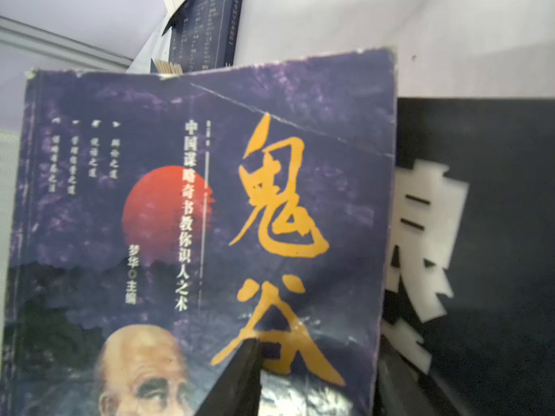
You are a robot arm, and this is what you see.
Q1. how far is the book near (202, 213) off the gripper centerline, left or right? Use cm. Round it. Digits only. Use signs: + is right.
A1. -4

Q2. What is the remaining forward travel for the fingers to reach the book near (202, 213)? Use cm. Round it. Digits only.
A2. 2

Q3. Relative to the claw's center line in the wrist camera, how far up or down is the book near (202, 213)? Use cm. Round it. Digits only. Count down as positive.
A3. -4

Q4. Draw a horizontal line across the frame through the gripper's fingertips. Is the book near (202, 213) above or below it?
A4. above

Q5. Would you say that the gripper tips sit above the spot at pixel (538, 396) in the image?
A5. yes

